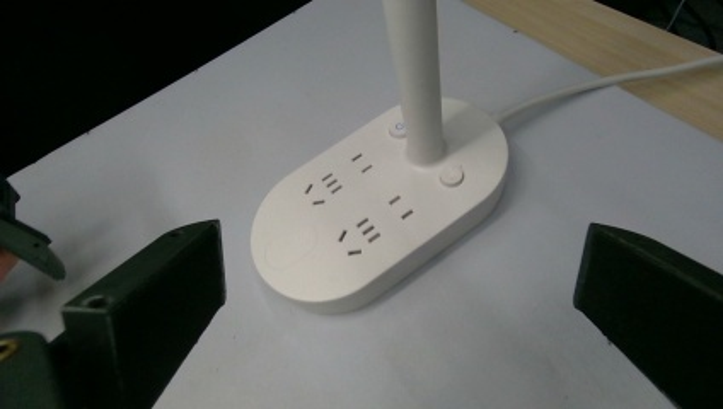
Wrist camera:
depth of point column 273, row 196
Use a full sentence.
The range from the camera to point column 273, row 196 is 251 millimetres.

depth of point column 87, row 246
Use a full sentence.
The range from the camera to point column 87, row 246 is 307 millimetres.

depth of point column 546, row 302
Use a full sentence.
The range from the camera to point column 546, row 302 is 207 millimetres.

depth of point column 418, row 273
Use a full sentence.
The range from the camera to point column 418, row 273 is 233 millimetres.

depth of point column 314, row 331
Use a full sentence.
The range from the camera to point column 314, row 331 is 229 millimetres.

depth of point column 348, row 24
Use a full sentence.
The range from the camera to point column 348, row 24 is 383 millimetres.

